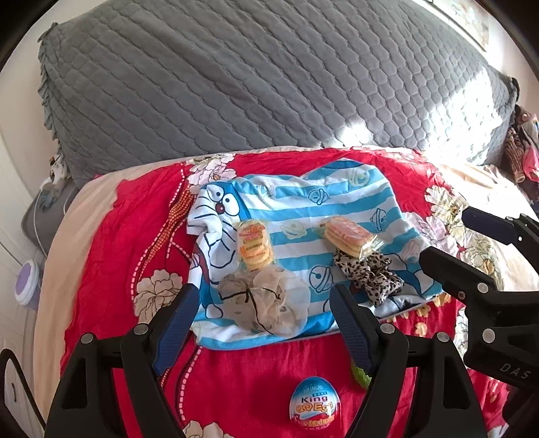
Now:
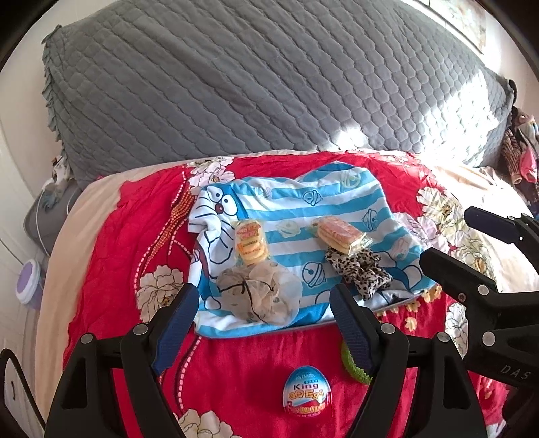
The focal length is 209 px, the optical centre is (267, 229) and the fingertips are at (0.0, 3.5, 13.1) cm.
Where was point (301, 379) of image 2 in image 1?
[309, 391]
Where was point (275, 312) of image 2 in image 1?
[281, 322]
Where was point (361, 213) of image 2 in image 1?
[369, 213]
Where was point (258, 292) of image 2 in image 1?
[263, 301]
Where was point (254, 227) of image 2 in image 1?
[258, 229]
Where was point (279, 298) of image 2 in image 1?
[286, 306]
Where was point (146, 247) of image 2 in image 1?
[143, 250]
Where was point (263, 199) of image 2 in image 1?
[266, 198]
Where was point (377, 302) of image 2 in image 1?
[388, 308]
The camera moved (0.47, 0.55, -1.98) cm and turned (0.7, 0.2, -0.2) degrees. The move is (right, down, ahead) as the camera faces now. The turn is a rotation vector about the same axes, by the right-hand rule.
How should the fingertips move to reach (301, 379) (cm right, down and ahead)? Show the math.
Same point in image 1: (309, 391)
Lens distortion: too large to triangulate
Depth ≈ 17.4 cm
Right of the camera ≈ 3.5 cm
Down from the camera ≈ 15.5 cm
Offset = (right, down, depth) - fingertips = (3.5, 15.5, 17.4) - (0.0, 3.5, 13.1) = (3.5, 12.0, 4.3) cm
Would the fingertips close on that exact spot? no
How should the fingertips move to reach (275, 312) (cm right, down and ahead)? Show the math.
Same point in image 1: (281, 322)
Lens distortion: too large to triangulate
Depth ≈ 20.2 cm
Right of the camera ≈ 0.8 cm
Down from the camera ≈ 8.4 cm
Offset = (right, down, depth) - fingertips = (0.8, 8.4, 20.2) - (0.0, 3.5, 13.1) = (0.8, 4.9, 7.1) cm
Would the fingertips close on that exact spot? no
